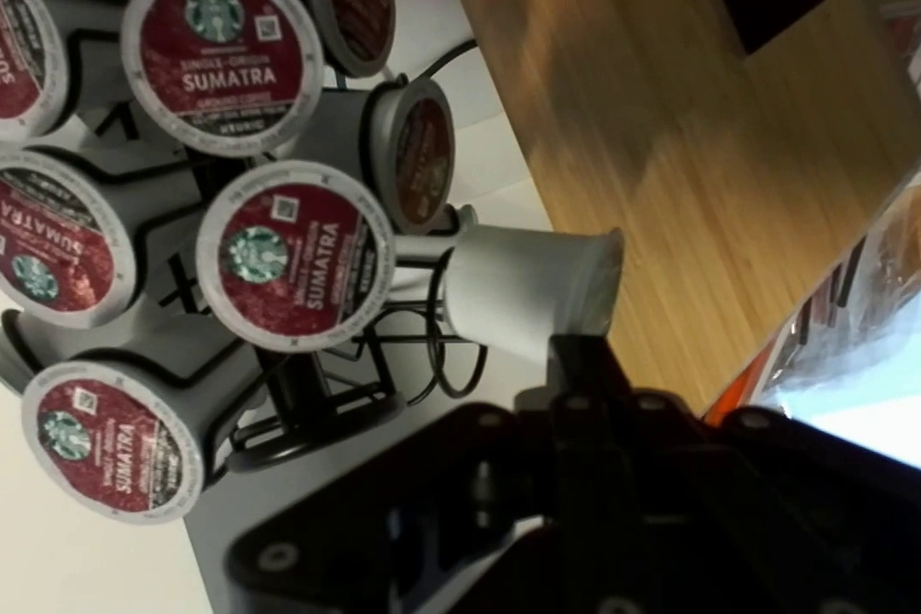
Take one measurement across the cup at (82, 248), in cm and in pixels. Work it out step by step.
Real size ~ 4.8 cm
Edge pixels: (79, 152), (85, 328)
Size in the image = sqrt((85 - 79)**2 + (328 - 152)**2) = 176 px
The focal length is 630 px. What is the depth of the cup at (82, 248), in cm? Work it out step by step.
Depth = focal length * real size / size in the image = 630 * 4.8 / 176 = 17.2 cm
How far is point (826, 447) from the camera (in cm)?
11.2
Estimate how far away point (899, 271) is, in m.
0.33
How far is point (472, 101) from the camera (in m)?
0.84
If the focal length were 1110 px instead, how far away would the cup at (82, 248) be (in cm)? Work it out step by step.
Depth = focal length * real size / size in the image = 1110 * 4.8 / 176 = 30.3 cm
